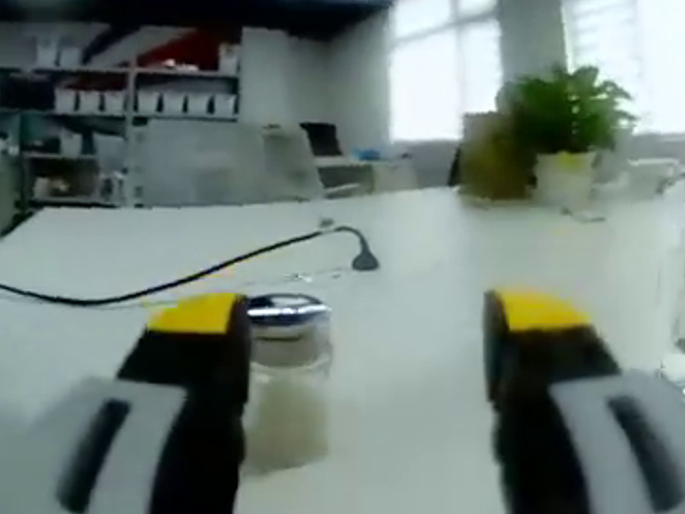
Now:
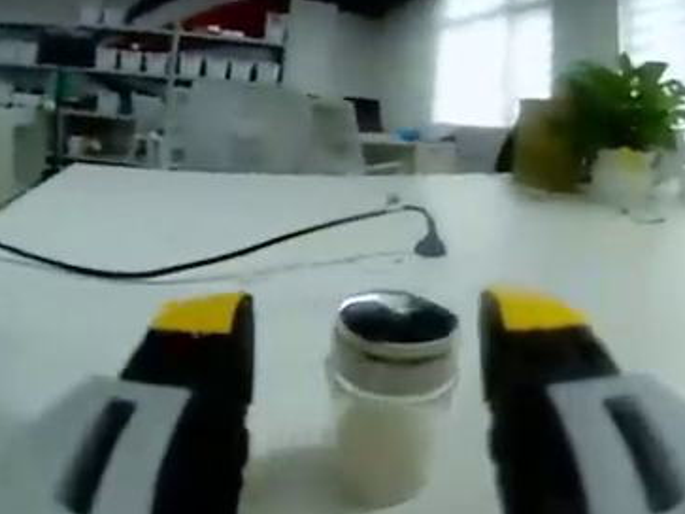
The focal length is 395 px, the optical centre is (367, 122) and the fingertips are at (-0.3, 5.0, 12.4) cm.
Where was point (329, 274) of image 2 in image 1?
[275, 291]
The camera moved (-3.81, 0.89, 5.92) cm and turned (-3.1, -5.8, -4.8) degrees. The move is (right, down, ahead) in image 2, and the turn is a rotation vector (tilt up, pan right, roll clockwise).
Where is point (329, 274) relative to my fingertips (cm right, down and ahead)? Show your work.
In image 1: (275, 291)
Lens distortion: too large to triangulate
Depth ≈ 36.9 cm
Right of the camera ≈ -3.7 cm
Down from the camera ≈ 15.1 cm
Offset = (right, down, depth) − fingertips = (-3.7, 15.1, 36.9) − (-0.3, 5.0, 12.4) = (-3.4, 10.1, 24.5) cm
Between the fingers? no
